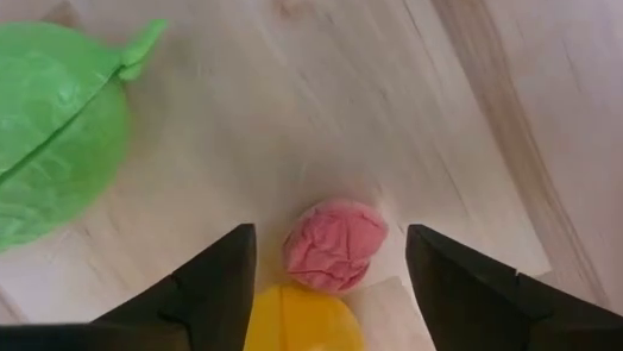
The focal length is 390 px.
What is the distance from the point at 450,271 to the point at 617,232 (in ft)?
0.232

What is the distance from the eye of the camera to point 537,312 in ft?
0.203

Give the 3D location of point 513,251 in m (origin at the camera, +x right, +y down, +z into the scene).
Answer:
(0.063, 0.024, 0.121)

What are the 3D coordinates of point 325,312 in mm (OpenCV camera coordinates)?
(4, 39, 110)

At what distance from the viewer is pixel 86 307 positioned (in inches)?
5.70

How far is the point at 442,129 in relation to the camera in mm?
112

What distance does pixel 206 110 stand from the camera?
117 mm

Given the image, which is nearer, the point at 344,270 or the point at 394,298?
the point at 344,270

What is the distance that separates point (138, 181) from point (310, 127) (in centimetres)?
6.0

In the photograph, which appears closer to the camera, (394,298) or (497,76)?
(497,76)

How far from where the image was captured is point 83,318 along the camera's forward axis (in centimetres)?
14.7

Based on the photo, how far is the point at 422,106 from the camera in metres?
0.111

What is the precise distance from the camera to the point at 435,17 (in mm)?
104

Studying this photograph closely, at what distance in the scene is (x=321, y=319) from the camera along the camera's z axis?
0.354 ft

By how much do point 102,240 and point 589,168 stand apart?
0.515ft

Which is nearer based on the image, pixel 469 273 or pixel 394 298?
pixel 469 273

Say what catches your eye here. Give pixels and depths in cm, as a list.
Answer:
- yellow toy fruit (301, 342): 10.2 cm
- green leafy toy vegetable (17, 135): 7.9 cm

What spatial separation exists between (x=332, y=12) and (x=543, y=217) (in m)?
0.087
